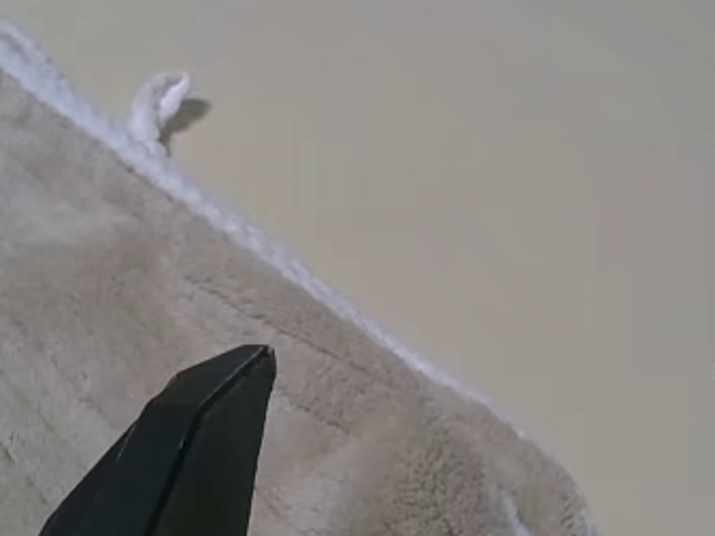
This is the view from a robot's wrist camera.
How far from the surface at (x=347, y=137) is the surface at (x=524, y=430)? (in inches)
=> 6.1in.
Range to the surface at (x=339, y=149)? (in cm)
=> 33.3cm.
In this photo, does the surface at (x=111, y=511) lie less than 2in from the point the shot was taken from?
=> No.
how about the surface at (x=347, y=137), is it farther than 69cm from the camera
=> No.
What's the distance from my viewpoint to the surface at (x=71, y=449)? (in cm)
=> 21.0cm.
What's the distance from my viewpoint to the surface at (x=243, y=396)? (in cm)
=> 11.0cm.
